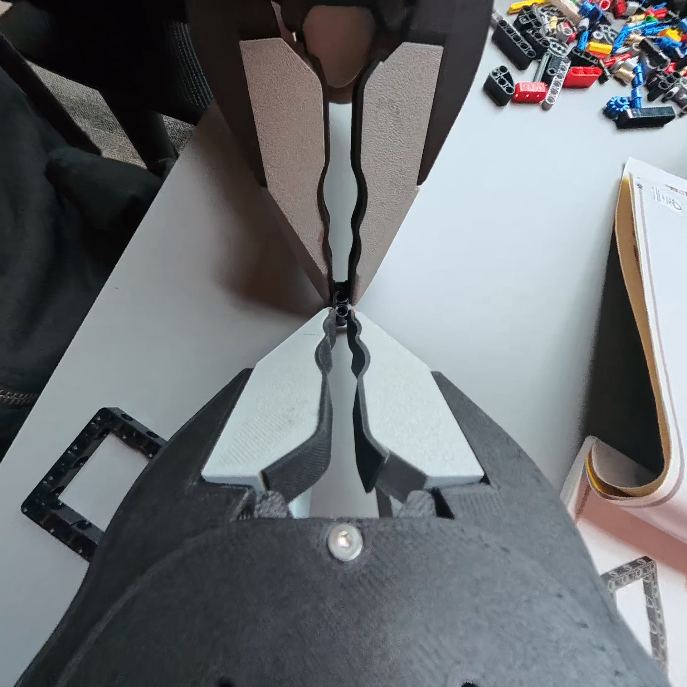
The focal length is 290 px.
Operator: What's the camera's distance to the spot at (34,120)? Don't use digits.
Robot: Eighteen centimetres
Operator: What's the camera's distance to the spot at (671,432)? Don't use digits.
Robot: Twelve centimetres
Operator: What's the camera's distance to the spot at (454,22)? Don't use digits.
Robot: Nine centimetres
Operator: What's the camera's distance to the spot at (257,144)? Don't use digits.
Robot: Ten centimetres
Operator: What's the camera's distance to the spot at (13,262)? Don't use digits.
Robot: Fifteen centimetres
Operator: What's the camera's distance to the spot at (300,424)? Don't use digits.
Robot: Eight centimetres
